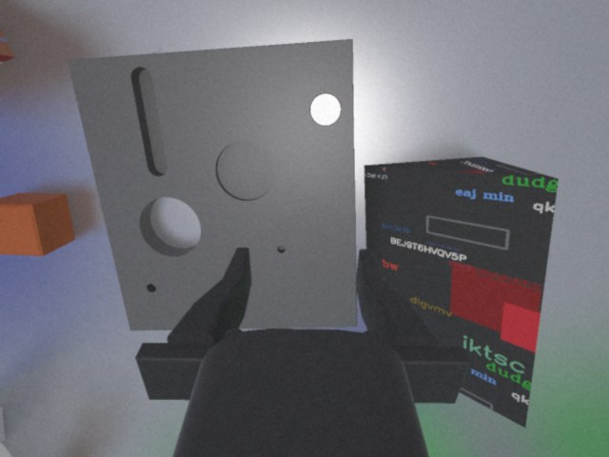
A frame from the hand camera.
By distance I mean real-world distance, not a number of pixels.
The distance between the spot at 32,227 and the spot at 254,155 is 11.2 centimeters.
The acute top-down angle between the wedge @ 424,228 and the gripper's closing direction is 85 degrees.
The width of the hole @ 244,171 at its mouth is 2.9 centimeters.
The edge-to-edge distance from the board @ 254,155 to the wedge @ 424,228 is 0.5 centimeters.
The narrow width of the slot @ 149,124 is 1.0 centimeters.
